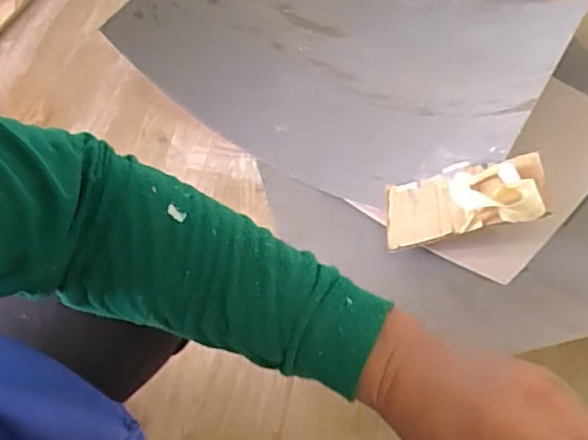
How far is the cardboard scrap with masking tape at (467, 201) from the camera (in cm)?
77.1
